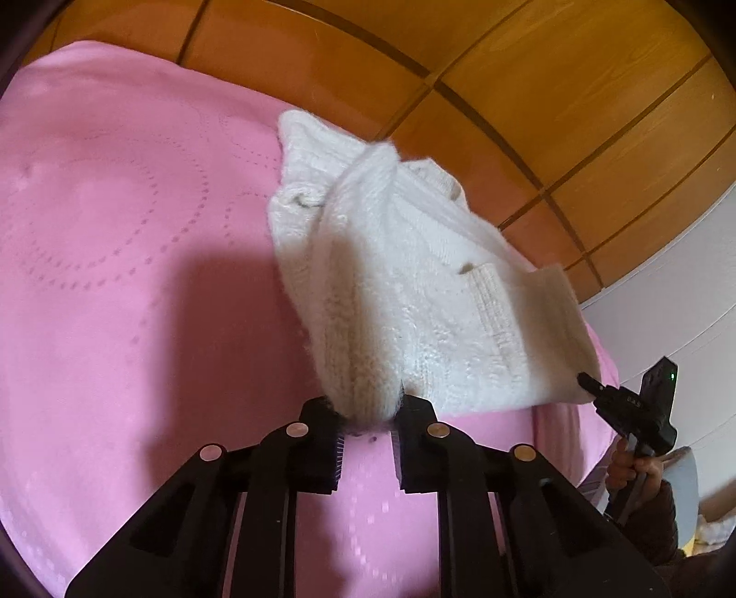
Question: Does the surface at column 542, row 163 appear closer to the camera than the surface at column 246, row 477 in this picture? (yes/no)
Answer: no

Question: Does the surface at column 274, row 313 appear closer to the camera than the surface at column 365, row 503 in this picture? (yes/no)
Answer: no

Question: Does the surface at column 286, row 140 appear closer to the camera than the surface at column 222, row 304 in this picture? (yes/no)
Answer: no

Question: Estimate how far from the lens the surface at column 175, row 302 is. Report lengths in millimetres.
Answer: ~121 millimeters

Question: Q: distance between the surface at column 542, row 163 and the surface at column 286, row 140 (millimetres)?
Answer: ~520 millimeters

